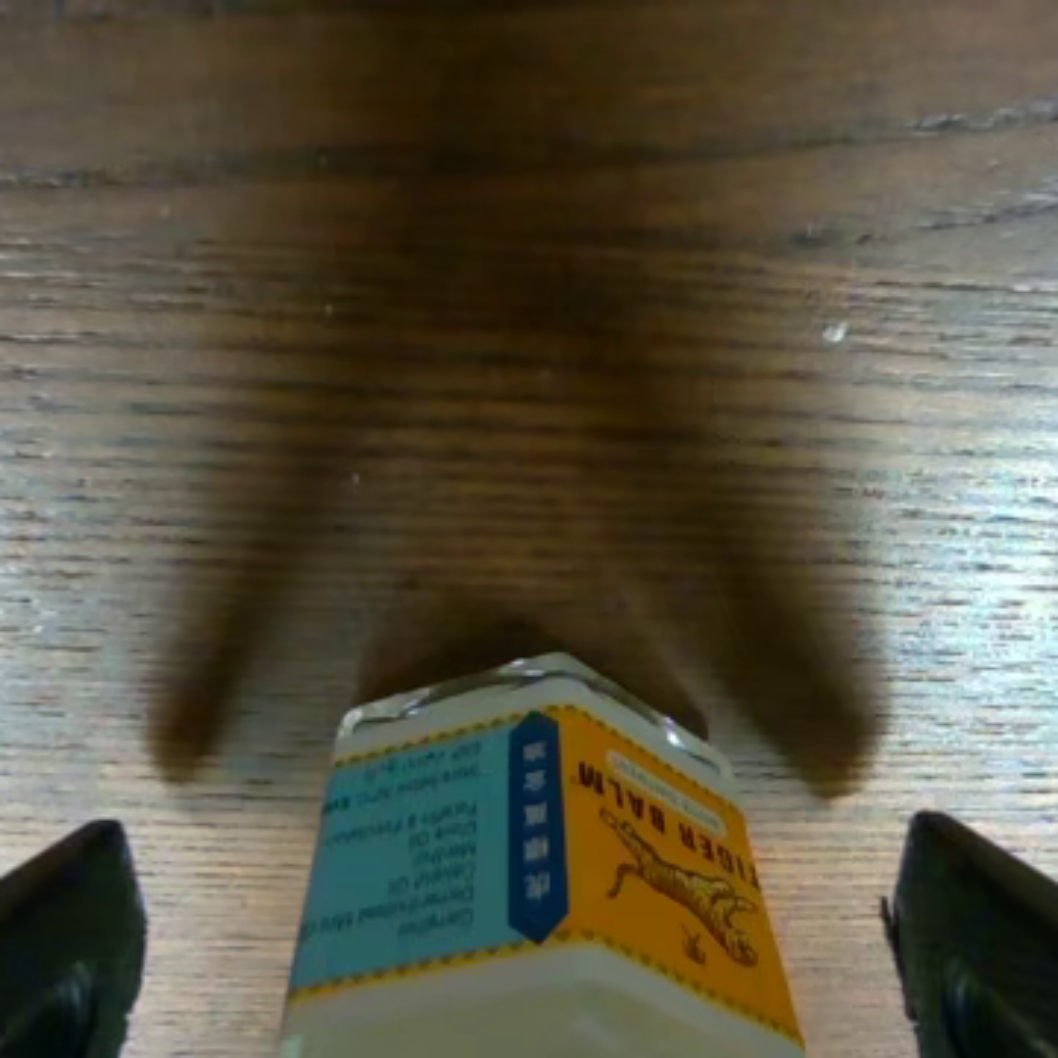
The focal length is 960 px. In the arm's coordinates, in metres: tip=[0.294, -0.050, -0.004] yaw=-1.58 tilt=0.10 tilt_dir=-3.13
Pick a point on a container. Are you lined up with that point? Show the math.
Container: pixel (539, 924)
Spot straight below the gripper: (517, 802)
Error right in the picture ≈ 0.002 m
Error up in the picture ≈ 0.022 m (measured parallel to the ground, though from here the point appears below the landing spot)
Picture right, in the arm's axes = (cos(yaw), sin(yaw)) = (cos(-1.58), sin(-1.58)) = (-0.009, -1.000)
Picture up, in the arm's axes = (-sin(yaw), cos(yaw)) = (1.000, -0.009)
Move = error right * picture right + error up * picture up = 0.002 * (-0.009, -1.000) + 0.022 * (1.000, -0.009) = (0.022, -0.002) m
Target = tip + move = (0.294, -0.050) + (0.022, -0.002) = (0.316, -0.052) m
Distance to move = sqrt(0.022^2 + (-0.002)^2) = 0.022 m
Lined up (within 0.02 m)? 0.022 >= 0.02, so no
